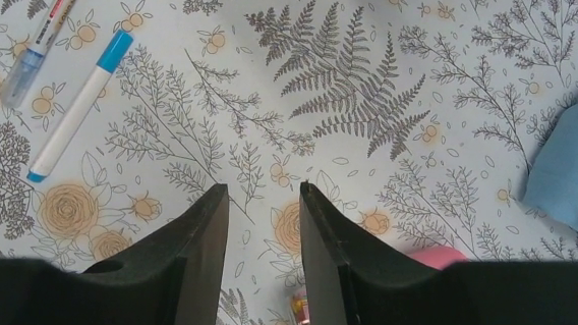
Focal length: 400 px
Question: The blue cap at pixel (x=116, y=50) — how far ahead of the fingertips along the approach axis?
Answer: 149 mm

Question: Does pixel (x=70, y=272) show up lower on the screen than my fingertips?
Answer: yes

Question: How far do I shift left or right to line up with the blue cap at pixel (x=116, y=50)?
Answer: 106 mm left

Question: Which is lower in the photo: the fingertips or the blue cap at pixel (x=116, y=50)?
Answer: the fingertips

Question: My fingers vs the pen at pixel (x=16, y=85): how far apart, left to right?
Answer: 172 mm left

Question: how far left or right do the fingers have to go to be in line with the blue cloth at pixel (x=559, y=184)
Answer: 215 mm right

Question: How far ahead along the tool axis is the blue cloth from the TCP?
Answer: 81 mm

